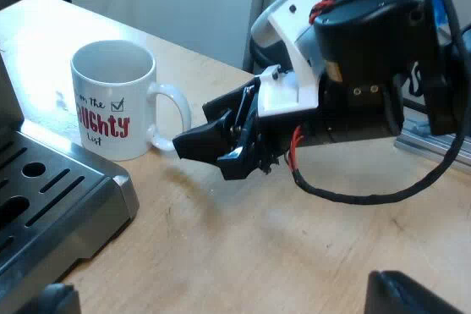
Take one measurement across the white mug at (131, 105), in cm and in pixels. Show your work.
Actual size ≈ 11.5 cm
Endpoints: (123, 41), (139, 155)
Size in pixels = sqrt((139 - 123)^2 + (155 - 41)^2) = 115 px
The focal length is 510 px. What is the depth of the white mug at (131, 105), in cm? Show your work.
Distance from the camera = focal length * actual size / size in pixels = 510 * 11.5 / 115 = 51.0 cm
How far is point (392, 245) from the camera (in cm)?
48.4
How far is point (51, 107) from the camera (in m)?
0.58
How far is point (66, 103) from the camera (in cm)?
59.1
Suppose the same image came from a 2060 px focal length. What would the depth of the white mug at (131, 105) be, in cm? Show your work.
Distance from the camera = focal length * actual size / size in pixels = 2060 * 11.5 / 115 = 206.0 cm
